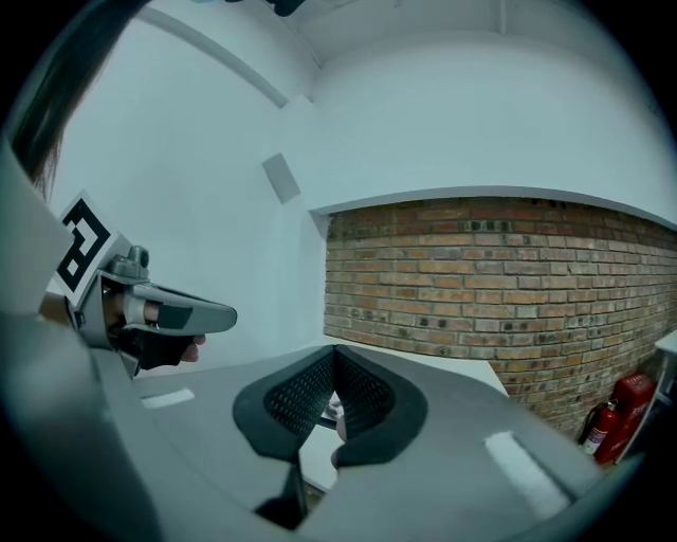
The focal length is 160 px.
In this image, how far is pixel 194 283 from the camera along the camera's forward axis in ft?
1.51

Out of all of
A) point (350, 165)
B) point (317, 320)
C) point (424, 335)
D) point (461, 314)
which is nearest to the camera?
point (461, 314)

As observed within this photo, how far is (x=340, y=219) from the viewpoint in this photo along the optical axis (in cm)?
85.1

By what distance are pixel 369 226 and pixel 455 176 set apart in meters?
0.43

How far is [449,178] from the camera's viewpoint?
1.506ft

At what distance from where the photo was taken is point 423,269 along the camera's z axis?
2.058 feet

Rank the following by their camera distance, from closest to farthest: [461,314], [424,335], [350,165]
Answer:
[461,314]
[424,335]
[350,165]

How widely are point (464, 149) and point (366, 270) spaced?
66.5 centimetres

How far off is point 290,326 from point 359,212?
2.175ft

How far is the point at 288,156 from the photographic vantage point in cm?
64.3

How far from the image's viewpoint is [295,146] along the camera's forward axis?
71.3 centimetres

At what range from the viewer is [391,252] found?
0.70 meters

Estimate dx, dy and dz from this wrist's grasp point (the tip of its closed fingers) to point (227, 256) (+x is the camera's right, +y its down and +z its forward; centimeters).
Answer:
(-42.8, -9.9, 46.0)

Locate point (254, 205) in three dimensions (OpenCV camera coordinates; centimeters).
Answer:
(-37.7, -28.7, 65.8)

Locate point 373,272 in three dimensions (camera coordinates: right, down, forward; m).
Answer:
(0.178, 0.021, 0.737)

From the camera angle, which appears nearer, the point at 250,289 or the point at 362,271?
the point at 250,289

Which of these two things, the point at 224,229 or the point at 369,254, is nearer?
the point at 224,229

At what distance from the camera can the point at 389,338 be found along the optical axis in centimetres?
67.1

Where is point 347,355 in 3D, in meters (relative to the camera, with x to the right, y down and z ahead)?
(0.007, 0.056, 0.094)

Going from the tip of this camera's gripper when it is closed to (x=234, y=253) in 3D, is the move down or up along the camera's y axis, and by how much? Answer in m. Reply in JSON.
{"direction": "up", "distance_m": 0.113}

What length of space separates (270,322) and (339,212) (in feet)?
2.19

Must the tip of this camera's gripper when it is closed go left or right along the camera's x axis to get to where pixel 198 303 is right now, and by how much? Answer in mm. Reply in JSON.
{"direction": "left", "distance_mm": 110}

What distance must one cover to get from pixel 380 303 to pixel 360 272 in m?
0.18

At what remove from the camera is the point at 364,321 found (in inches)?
29.07

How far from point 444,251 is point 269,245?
790mm

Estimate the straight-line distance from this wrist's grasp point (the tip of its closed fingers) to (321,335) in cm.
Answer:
79.9

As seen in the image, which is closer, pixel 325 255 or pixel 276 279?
pixel 276 279
